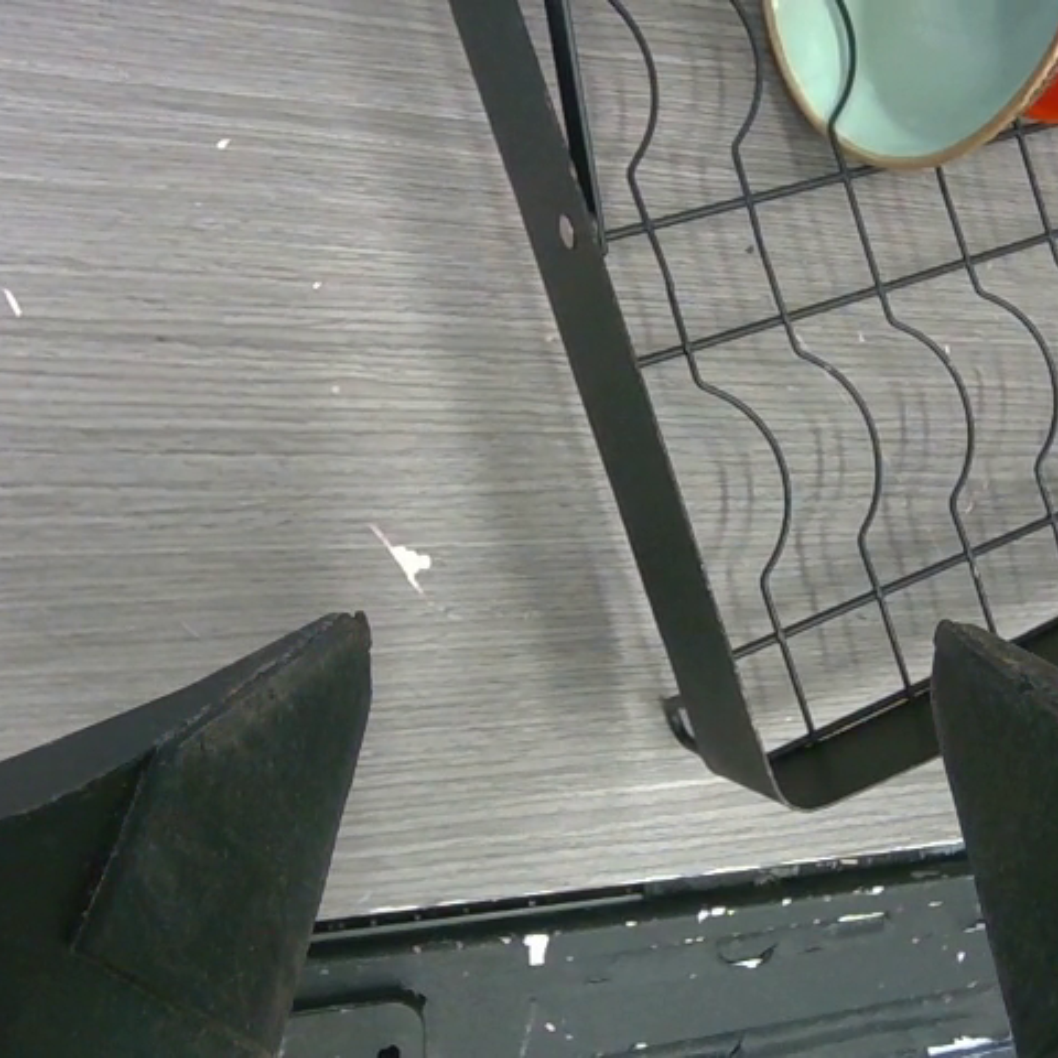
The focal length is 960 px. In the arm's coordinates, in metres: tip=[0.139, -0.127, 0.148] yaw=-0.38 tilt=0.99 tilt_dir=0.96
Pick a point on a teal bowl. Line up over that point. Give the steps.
Teal bowl: pixel (957, 56)
Spot straight below the gripper: (496, 631)
Offset right in the picture ≈ 0.123 m
Offset up in the picture ≈ 0.169 m
Picture right, in the arm's axes = (cos(yaw), sin(yaw)) = (cos(-0.38), sin(-0.38)) = (0.929, -0.371)
Picture up, in the arm's axes = (-sin(yaw), cos(yaw)) = (0.371, 0.929)
Move = offset right * picture right + offset up * picture up = 0.123 * (0.929, -0.371) + 0.169 * (0.371, 0.929) = (0.177, 0.111) m
New position = tip + move = (0.139, -0.127) + (0.177, 0.111) = (0.316, -0.016) m
Length of the move = sqrt(0.177^2 + 0.111^2) = 0.209 m
Lined up already (within 0.02 m)? 0.209 >= 0.02, so no
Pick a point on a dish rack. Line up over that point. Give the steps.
Dish rack: pixel (1023, 391)
Spot straight below the gripper: (496, 631)
Offset right in the picture ≈ 0.187 m
Offset up in the picture ≈ 0.084 m
Picture right, in the arm's axes = (cos(yaw), sin(yaw)) = (cos(-0.38), sin(-0.38)) = (0.929, -0.371)
Picture up, in the arm's axes = (-sin(yaw), cos(yaw)) = (0.371, 0.929)
Move = offset right * picture right + offset up * picture up = 0.187 * (0.929, -0.371) + 0.084 * (0.371, 0.929) = (0.205, 0.009) m
New position = tip + move = (0.139, -0.127) + (0.205, 0.009) = (0.344, -0.118) m
Length of the move = sqrt(0.205^2 + 0.009^2) = 0.205 m
Lined up already (within 0.02 m)? 0.205 >= 0.02, so no
